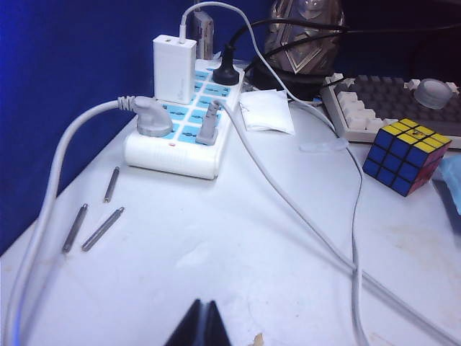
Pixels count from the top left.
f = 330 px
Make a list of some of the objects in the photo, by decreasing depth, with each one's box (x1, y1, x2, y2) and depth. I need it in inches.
- black power plug: [212, 44, 239, 86]; 18.3 in
- gray round knob: [413, 79, 453, 110]; 18.2 in
- keyboard: [321, 75, 461, 148]; 17.7 in
- white charger: [153, 35, 197, 105]; 14.6 in
- rubik's cube: [363, 119, 451, 196]; 13.5 in
- gray power plug: [195, 101, 219, 146]; 13.0 in
- gray power plug: [132, 97, 173, 137]; 13.0 in
- white power strip: [125, 59, 243, 179]; 12.8 in
- metal rod: [104, 167, 120, 203]; 12.2 in
- metal rod: [62, 203, 88, 253]; 11.1 in
- metal rod: [81, 207, 125, 252]; 10.4 in
- white cable: [3, 98, 129, 346]; 9.3 in

